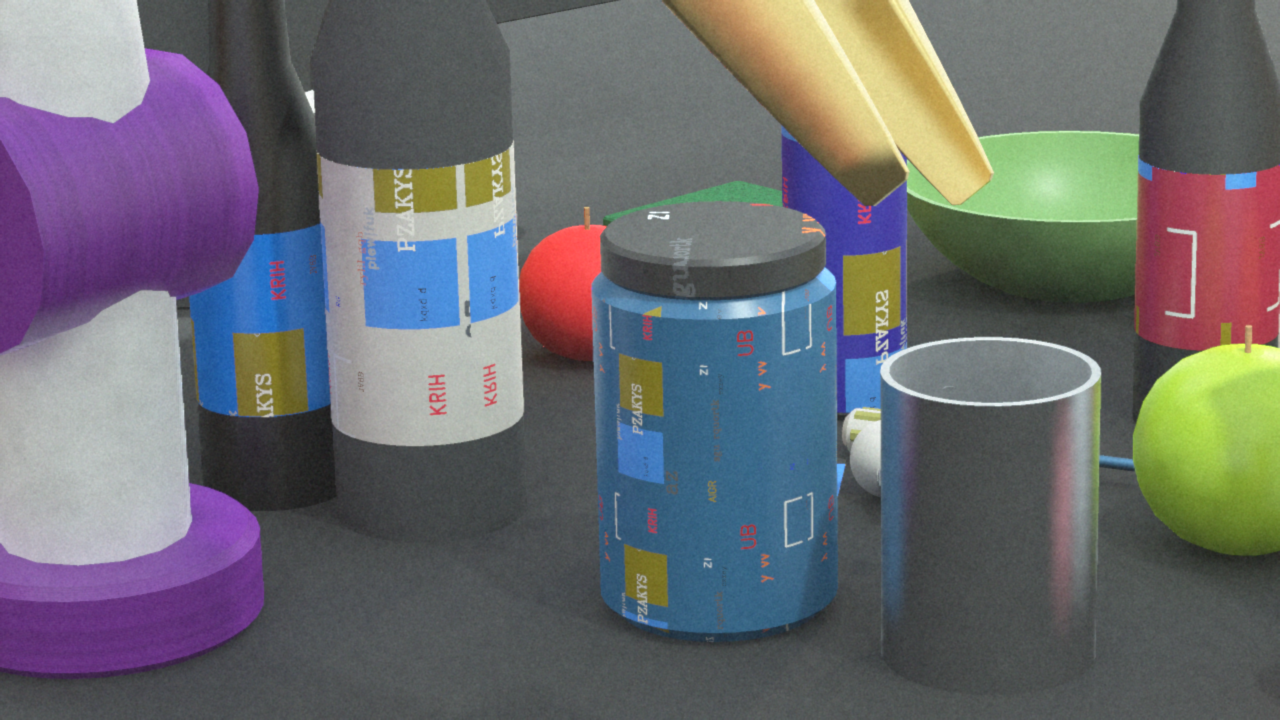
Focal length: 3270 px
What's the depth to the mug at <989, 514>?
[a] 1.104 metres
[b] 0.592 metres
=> a
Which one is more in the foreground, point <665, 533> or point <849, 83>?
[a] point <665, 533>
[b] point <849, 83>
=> b
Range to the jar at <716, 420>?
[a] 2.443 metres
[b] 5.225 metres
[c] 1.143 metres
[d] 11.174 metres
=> c
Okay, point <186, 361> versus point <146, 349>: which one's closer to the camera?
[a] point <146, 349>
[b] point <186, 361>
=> a
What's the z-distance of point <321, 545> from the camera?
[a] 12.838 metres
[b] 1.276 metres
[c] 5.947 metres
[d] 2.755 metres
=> b
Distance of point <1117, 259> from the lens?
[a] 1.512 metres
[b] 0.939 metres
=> a
